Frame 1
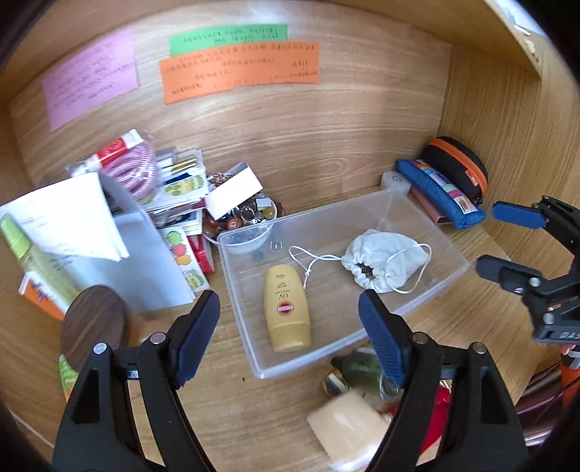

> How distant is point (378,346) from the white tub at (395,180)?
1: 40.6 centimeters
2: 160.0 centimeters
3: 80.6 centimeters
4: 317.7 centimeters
1
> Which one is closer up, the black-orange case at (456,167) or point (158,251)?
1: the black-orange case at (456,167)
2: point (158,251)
2
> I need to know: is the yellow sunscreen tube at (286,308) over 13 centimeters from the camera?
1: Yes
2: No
1
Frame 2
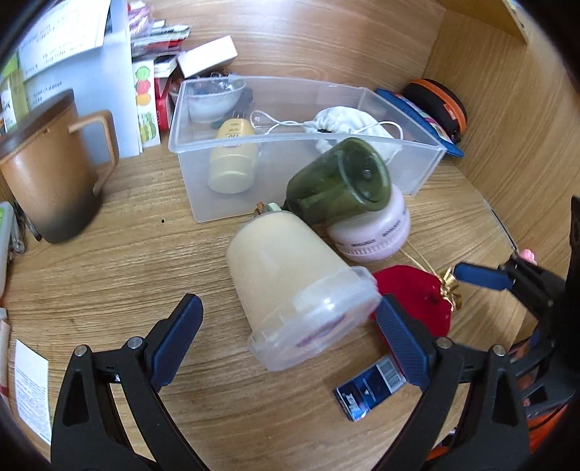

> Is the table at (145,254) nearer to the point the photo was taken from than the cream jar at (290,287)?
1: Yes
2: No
2
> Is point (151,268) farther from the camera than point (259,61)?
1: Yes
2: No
2
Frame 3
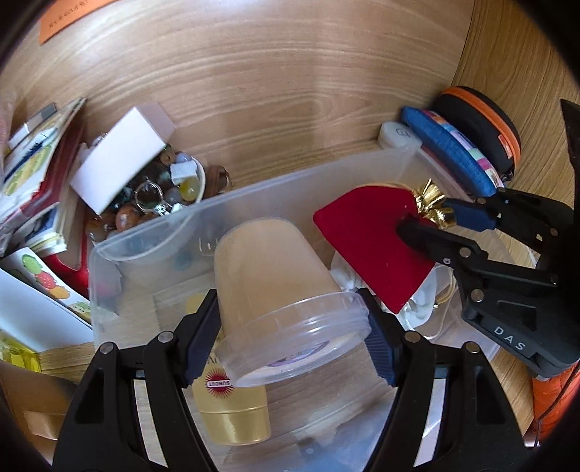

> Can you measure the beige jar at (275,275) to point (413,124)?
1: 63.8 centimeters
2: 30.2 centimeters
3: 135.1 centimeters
2
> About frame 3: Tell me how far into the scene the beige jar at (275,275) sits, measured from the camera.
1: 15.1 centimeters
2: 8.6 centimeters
2
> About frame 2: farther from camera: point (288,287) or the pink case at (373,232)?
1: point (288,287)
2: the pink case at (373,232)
2
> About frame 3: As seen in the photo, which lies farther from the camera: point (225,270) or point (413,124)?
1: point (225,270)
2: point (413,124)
2
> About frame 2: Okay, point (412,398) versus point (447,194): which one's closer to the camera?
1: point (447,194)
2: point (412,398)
2
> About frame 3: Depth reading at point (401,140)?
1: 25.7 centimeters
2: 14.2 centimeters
1
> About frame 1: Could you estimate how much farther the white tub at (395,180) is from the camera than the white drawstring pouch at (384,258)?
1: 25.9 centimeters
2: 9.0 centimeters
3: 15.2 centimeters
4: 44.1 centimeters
3
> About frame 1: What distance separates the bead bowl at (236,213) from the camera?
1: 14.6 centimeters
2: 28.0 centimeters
2
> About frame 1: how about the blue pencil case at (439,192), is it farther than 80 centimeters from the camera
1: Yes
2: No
2
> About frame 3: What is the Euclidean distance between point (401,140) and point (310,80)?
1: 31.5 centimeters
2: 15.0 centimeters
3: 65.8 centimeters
2
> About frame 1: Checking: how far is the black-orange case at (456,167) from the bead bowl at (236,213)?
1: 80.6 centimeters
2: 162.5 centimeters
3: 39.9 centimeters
3
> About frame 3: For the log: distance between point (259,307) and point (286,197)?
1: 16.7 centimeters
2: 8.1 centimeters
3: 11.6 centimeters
2
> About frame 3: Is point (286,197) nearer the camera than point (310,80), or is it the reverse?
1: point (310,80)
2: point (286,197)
2
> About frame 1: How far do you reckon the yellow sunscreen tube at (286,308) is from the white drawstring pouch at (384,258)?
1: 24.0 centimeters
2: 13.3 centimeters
2
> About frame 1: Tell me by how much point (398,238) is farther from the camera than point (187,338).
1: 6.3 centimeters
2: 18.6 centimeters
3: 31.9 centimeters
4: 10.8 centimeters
2
